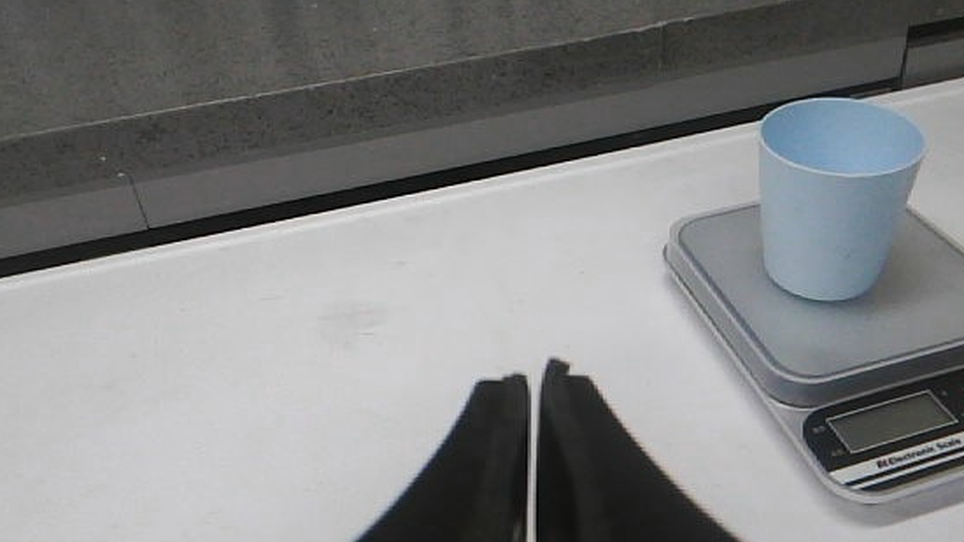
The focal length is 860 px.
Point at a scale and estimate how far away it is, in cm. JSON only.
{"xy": [910, 386], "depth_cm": 40.8}
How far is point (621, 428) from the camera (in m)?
0.10
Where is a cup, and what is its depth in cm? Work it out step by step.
Position in the image: (840, 158)
Opposite edges: (842, 99), (842, 299)
Span in pixels = 299 - 99 = 200 px
Actual span ≈ 10.0 cm
Distance from the camera = focal length · actual span / span in pixels = 860 · 10.0 / 200 = 43.0 cm
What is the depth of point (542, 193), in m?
0.61
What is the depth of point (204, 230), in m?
0.60
